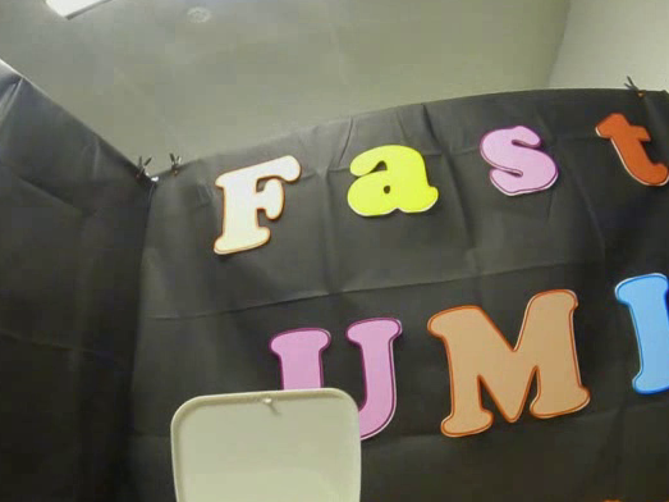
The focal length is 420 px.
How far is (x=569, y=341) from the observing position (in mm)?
805

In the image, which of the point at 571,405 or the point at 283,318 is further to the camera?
the point at 283,318

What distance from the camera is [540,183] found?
3.242 ft

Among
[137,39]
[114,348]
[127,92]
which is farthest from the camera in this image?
[127,92]

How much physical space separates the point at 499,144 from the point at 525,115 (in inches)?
6.67

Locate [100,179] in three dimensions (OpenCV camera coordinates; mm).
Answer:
(-676, -272, 1053)

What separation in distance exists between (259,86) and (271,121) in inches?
13.14

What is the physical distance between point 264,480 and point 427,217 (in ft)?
2.81

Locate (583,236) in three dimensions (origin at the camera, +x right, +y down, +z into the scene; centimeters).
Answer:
(63.4, -7.4, 89.1)

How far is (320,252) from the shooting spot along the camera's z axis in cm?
108.8

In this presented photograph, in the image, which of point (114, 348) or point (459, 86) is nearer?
point (114, 348)

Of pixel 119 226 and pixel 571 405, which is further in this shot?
pixel 119 226

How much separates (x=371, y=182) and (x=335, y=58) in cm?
153.3

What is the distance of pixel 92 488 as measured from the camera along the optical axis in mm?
666

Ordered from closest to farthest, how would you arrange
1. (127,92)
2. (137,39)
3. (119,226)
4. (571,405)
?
(571,405)
(119,226)
(137,39)
(127,92)

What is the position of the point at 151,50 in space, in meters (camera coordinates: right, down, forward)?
(-1.006, -1.462, 2.035)

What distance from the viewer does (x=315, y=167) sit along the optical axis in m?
1.23

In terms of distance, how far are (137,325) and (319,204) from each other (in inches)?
26.99

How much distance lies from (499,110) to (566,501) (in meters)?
1.19

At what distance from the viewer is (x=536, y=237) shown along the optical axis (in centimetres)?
93.4

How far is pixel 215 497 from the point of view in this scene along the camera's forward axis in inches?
12.37

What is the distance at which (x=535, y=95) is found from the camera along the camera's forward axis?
1.11m

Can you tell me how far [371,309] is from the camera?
98.2 centimetres
